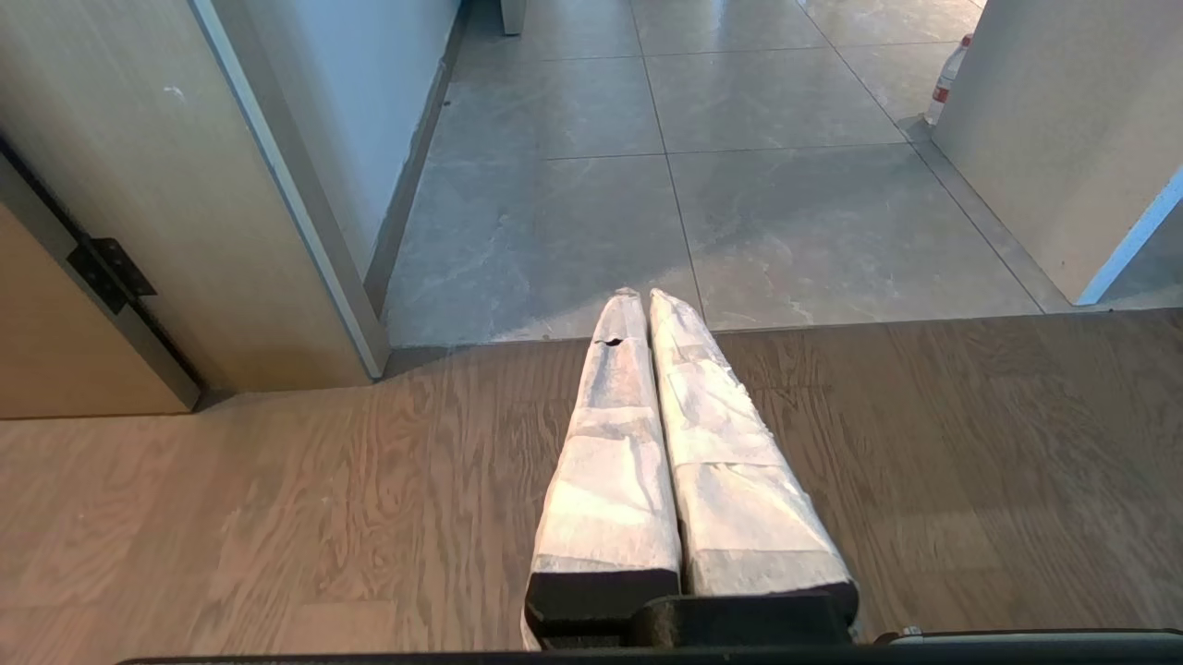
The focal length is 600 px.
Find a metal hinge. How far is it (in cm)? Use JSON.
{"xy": [108, 271], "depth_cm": 79.0}
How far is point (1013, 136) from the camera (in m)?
1.183
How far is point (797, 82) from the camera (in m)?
1.705
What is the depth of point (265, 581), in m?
0.765
